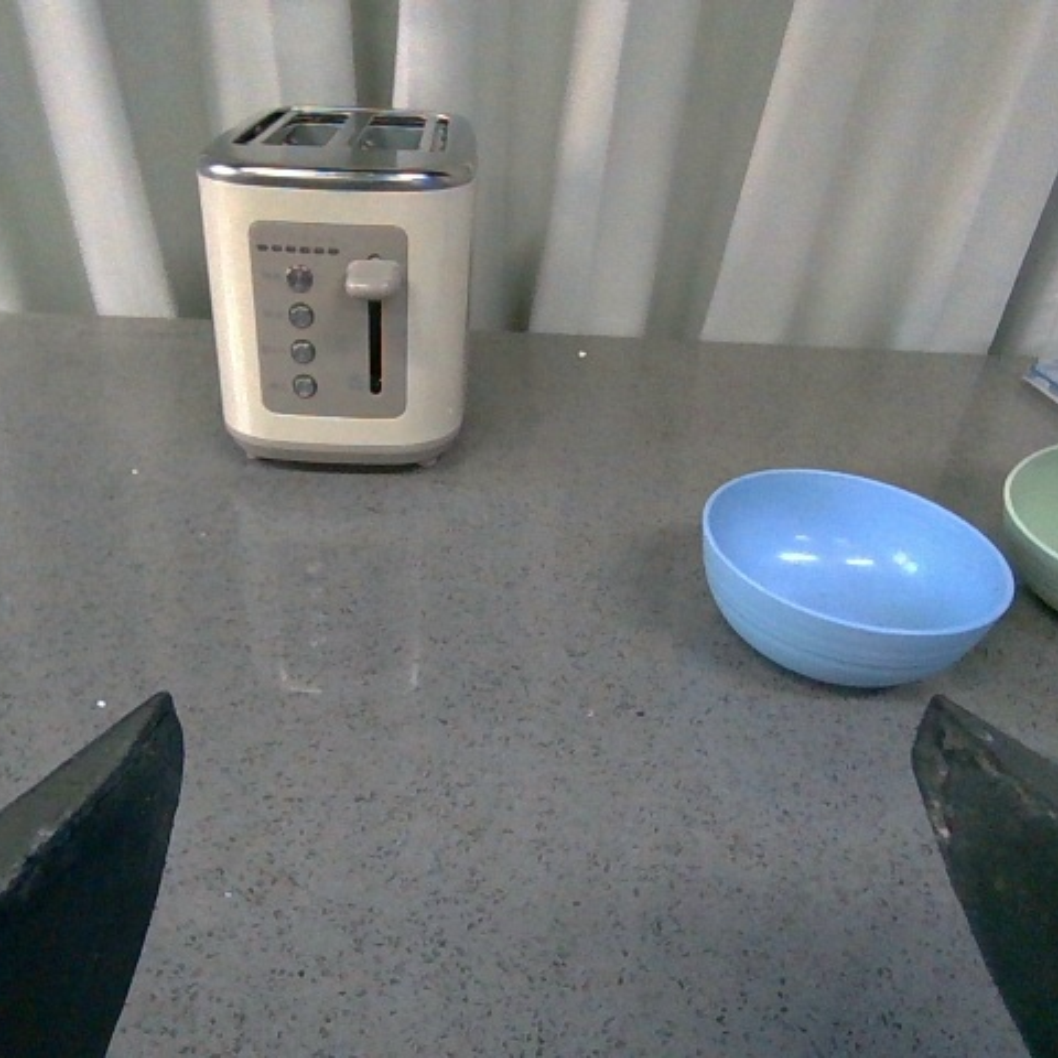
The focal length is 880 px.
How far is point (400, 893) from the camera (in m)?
0.296
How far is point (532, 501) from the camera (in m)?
0.529
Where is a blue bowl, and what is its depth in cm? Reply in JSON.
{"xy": [862, 585], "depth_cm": 44.0}
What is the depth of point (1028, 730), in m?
0.374
